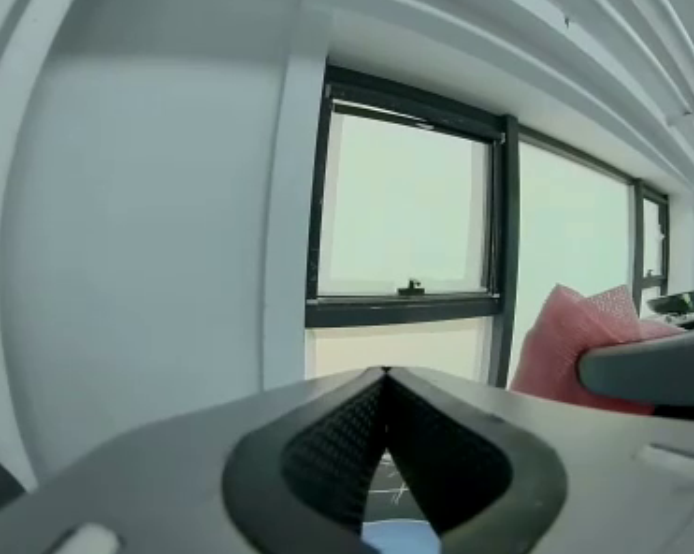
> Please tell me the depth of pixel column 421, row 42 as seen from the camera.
659 mm
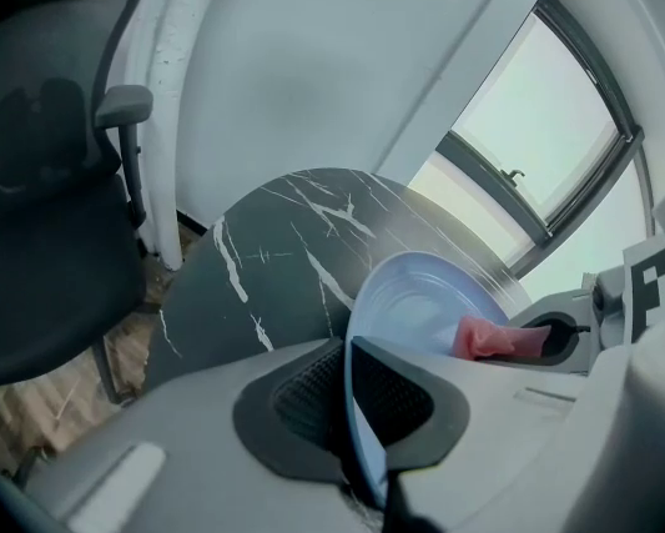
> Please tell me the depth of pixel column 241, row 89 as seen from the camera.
379 mm
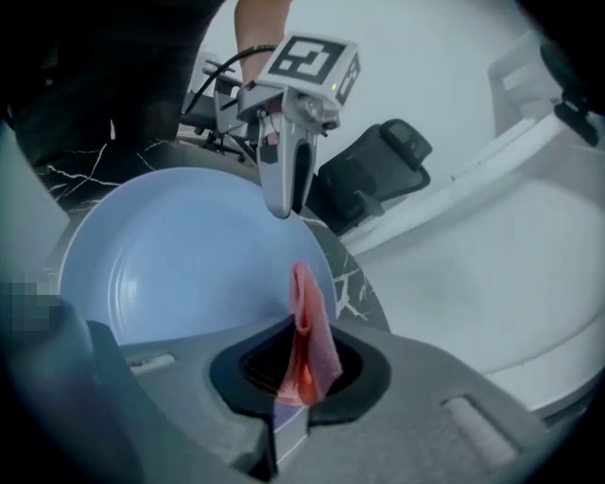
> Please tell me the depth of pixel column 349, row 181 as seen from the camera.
823 mm
